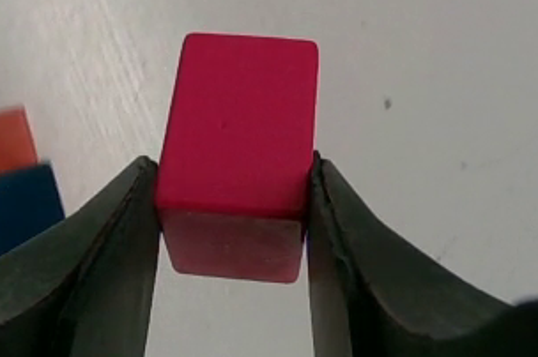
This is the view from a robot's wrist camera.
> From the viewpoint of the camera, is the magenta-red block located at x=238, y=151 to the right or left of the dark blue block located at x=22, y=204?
right
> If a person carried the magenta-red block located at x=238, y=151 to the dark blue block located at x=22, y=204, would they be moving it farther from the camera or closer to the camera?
farther
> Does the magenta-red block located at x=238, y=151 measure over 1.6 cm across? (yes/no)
yes
